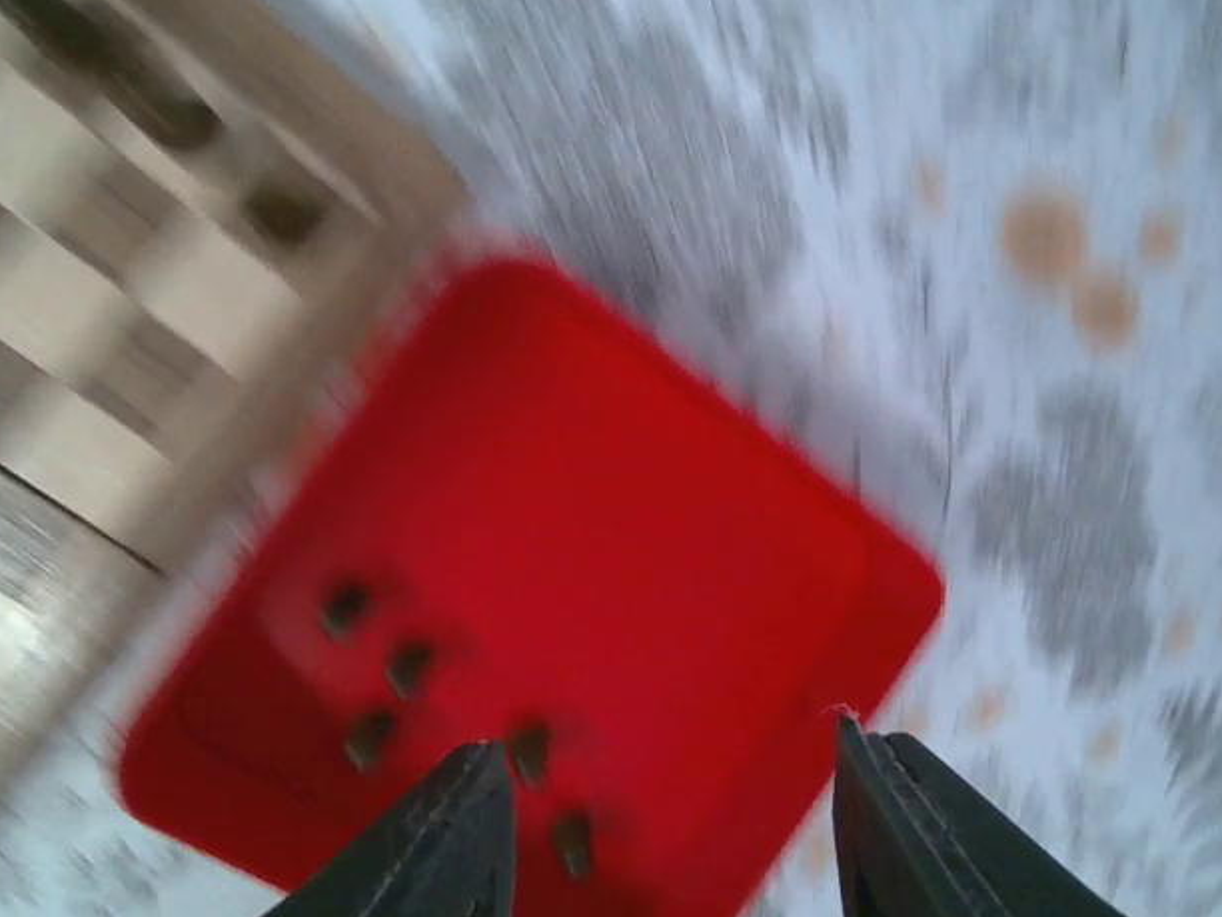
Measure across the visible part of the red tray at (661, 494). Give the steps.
True size ≈ 20.1 cm
Edges: (290, 502), (781, 851)
Size in pixels = √((781 - 290)² + (851 - 502)²) = 602 px
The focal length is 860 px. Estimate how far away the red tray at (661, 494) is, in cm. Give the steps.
Depth = focal length · true size / size in pixels = 860 · 20.1 / 602 = 28.7 cm
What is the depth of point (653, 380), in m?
0.296
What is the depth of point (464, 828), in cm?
7.7
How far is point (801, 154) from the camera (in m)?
0.303
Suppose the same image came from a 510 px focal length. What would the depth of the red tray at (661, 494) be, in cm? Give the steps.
Depth = focal length · true size / size in pixels = 510 · 20.1 / 602 = 17.0 cm
